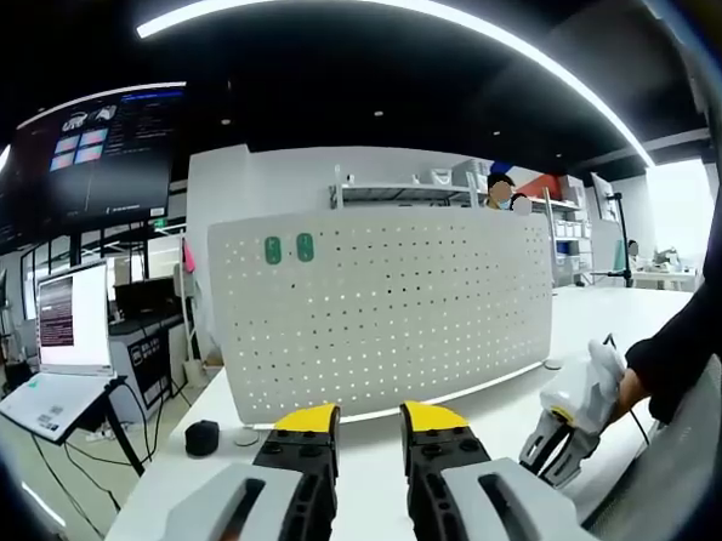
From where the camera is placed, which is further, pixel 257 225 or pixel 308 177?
pixel 308 177

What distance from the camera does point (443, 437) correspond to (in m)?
0.072

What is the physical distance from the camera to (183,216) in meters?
3.059

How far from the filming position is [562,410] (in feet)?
0.457

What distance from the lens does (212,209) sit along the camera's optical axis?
2.525m

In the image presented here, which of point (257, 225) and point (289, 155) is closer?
point (257, 225)

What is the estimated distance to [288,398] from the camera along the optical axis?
392 millimetres

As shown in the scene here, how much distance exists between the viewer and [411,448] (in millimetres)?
69

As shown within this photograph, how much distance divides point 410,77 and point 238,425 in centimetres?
268.5

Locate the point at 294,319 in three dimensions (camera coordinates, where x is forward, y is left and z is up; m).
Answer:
(0.396, 0.107, -0.078)

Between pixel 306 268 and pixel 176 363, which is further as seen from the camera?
pixel 176 363

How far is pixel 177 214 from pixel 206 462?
3870 mm

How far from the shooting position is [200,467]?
0.248 meters

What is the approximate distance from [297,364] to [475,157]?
12.804 feet

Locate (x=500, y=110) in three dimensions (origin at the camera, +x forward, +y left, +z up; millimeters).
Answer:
(2250, -1603, 1894)

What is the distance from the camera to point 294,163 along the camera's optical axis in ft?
9.425

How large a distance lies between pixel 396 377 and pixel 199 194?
9.927ft
